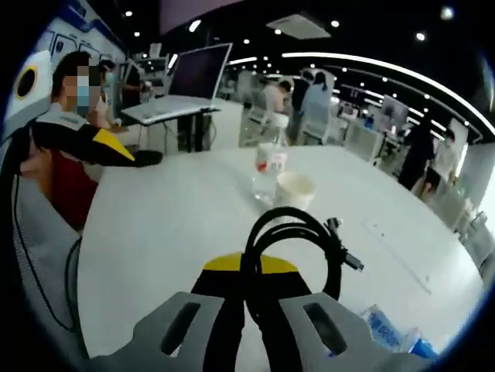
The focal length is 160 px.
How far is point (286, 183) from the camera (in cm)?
28.3
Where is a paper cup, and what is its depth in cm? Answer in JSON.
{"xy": [295, 186], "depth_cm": 28.1}
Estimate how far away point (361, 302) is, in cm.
15.5
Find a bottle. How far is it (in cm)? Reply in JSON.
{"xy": [272, 146], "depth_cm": 28.7}
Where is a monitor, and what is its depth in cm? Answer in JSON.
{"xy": [198, 71], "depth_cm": 49.3}
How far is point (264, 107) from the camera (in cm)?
236.7
